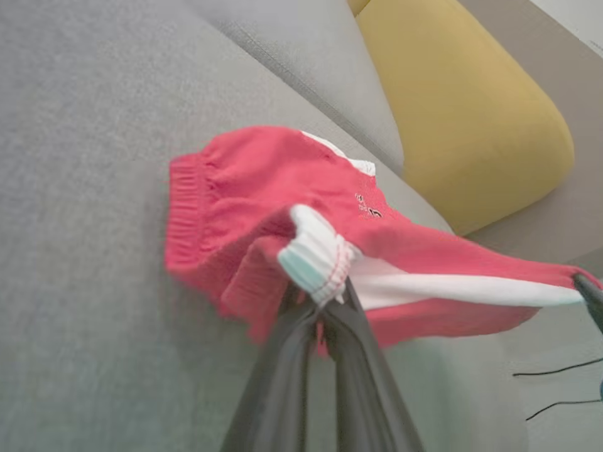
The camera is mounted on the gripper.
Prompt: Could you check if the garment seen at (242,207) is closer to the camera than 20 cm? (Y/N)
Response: Y

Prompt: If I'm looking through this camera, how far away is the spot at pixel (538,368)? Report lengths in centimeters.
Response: Roughly 96 cm.

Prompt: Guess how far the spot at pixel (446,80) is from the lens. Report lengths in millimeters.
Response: The depth is 848 mm.

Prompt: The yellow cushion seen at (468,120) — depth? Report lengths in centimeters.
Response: Depth: 75 cm.

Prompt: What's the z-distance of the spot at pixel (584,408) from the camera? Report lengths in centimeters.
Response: 84 cm from the camera.

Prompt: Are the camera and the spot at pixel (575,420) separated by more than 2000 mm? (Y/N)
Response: N

